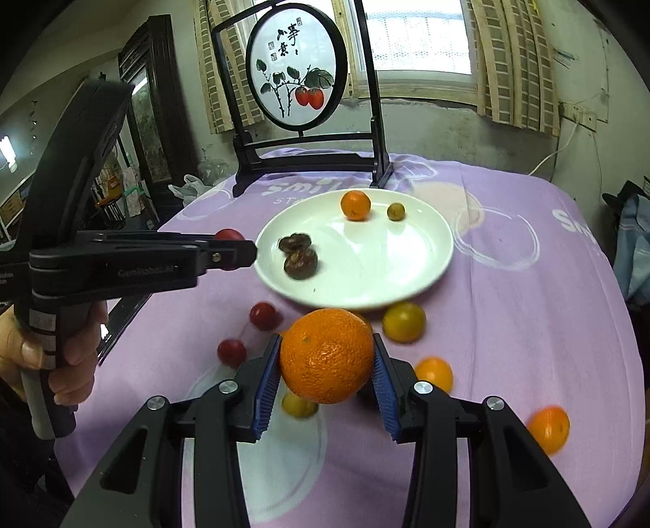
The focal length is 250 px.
> Based on the photo, is the red tomato at (263, 316) narrow enough to grip with fingers that open to 2 cm? Write 1 for yes and 0 for no.
0
> With the red tomato at (263, 316) as the reference, is the white plate at (375, 262) to its left or right in the image?
right
